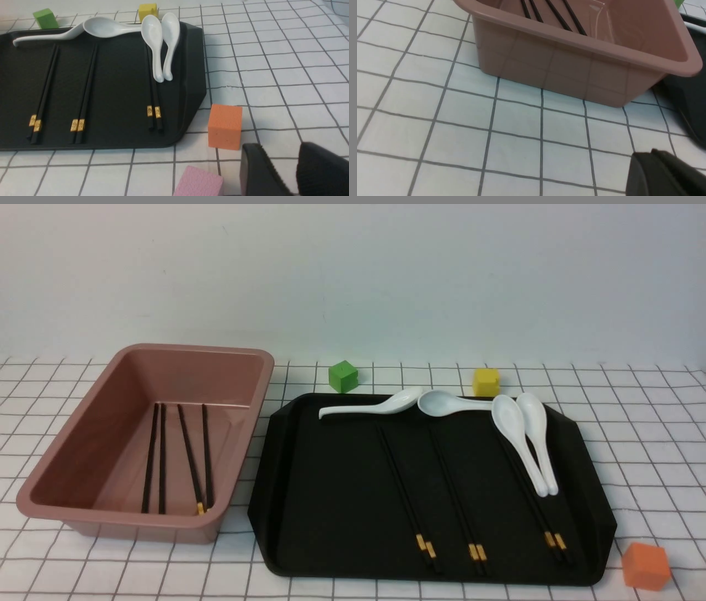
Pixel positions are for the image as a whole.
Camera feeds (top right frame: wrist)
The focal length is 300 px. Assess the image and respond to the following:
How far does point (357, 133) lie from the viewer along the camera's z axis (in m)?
0.227

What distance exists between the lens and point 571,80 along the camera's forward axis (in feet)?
0.952

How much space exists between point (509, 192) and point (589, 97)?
13.6cm

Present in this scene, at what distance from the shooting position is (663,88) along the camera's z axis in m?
0.362

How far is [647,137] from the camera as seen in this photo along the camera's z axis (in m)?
0.307

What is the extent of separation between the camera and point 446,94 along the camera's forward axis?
0.900 feet

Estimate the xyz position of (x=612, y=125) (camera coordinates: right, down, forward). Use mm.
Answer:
(83, 28, 305)

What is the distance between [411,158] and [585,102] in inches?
7.02

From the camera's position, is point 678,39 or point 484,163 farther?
point 678,39

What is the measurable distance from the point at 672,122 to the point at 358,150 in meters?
0.302

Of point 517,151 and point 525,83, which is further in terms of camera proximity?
point 525,83

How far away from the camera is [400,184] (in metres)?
0.209

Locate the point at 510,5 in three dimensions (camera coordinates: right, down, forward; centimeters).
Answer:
(-2.9, -12.7, 40.8)

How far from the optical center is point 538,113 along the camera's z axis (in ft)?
0.946

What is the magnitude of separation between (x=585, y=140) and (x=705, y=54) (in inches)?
11.27

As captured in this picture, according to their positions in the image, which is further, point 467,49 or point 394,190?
point 467,49

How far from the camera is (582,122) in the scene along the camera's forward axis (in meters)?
0.296

